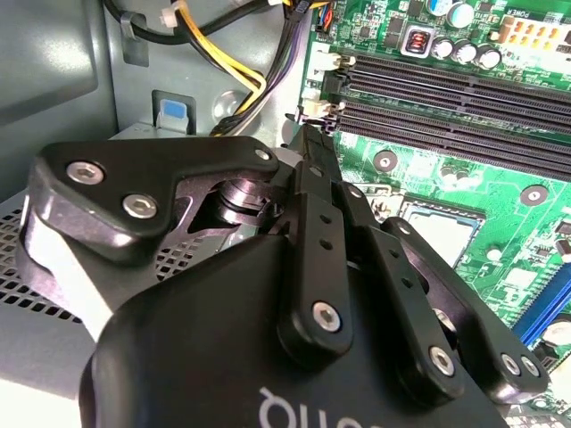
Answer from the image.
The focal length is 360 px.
Find the depth of the point at (136,128). Give it in cm. Digits only. -> 20.4
Find the depth of the point at (451,46). Give it in cm. Digits only. -> 13.7
Find the depth of the point at (146,228). Give it in cm. Digits only. -> 7.1
Find the depth of the point at (212,78). Give it in cm. Digits only. -> 18.6
